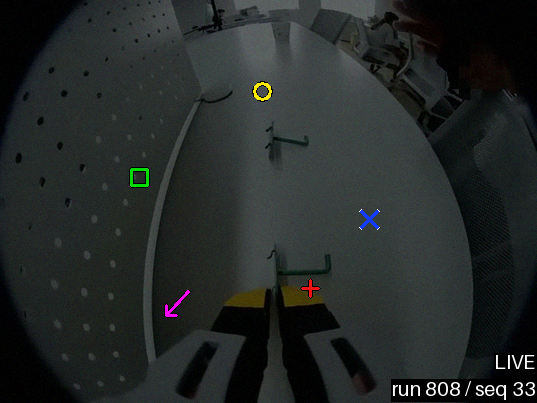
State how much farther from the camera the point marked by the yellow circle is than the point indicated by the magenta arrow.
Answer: approx. 0.127 m
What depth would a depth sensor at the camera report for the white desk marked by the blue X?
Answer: approx. 0.138 m
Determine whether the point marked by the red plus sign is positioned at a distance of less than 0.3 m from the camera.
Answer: yes
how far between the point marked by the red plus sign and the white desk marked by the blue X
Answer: approx. 0.077 m
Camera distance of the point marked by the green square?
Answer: approx. 0.130 m
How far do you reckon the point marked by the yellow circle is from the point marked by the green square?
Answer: approx. 0.221 m
